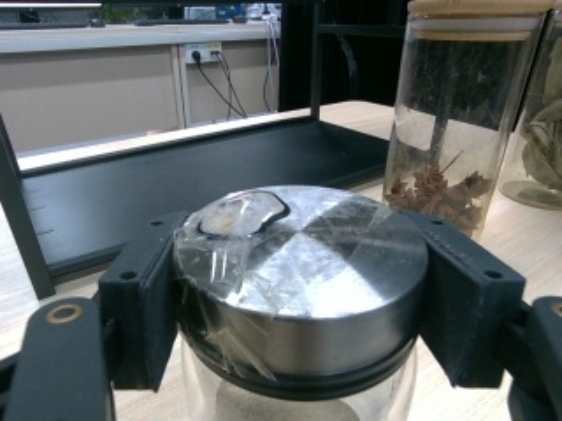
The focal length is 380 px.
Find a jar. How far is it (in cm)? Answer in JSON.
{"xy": [471, 37], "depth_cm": 18.2}
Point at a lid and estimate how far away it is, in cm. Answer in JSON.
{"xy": [301, 258], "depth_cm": 6.5}
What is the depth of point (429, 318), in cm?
8.0
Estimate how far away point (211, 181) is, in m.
0.363
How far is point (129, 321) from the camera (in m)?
0.067
